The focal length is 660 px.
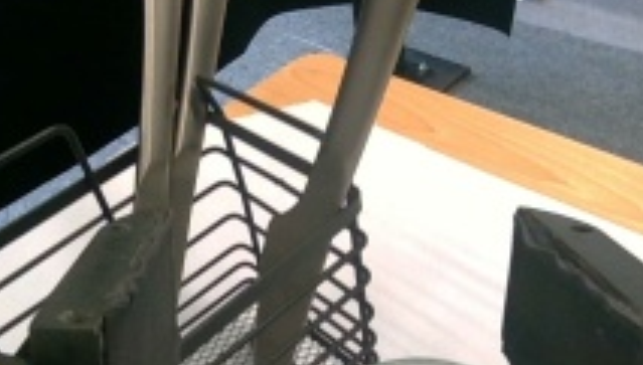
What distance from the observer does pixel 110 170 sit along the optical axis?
0.720ft

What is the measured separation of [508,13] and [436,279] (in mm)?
1161

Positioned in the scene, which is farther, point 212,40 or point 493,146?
point 493,146

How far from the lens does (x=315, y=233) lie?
18.5 centimetres

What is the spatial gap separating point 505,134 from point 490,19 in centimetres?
102.4

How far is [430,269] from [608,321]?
9.99 inches

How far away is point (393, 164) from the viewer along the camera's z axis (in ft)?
1.295

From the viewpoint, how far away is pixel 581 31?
1.698m

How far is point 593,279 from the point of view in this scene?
3.25 inches

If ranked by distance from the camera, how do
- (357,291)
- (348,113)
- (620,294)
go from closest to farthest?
1. (620,294)
2. (348,113)
3. (357,291)

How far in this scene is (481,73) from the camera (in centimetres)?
162.0

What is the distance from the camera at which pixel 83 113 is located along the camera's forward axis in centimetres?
118.2

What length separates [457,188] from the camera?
0.372 meters

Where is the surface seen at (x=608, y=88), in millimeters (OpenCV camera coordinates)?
(638, -207, 1513)

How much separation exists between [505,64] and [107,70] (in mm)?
953

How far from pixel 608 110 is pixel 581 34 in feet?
1.044

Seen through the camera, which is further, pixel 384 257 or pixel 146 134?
pixel 384 257

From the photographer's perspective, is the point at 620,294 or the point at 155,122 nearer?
the point at 620,294

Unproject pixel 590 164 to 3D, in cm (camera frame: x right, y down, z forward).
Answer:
(16.1, -1.0, 40.5)

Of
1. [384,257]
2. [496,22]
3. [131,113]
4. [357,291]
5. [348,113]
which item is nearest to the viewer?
[348,113]

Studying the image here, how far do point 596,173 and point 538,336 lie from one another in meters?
0.333

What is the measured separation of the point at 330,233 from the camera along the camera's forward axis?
0.604ft

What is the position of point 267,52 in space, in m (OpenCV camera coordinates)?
(-0.150, -0.351, 1.803)
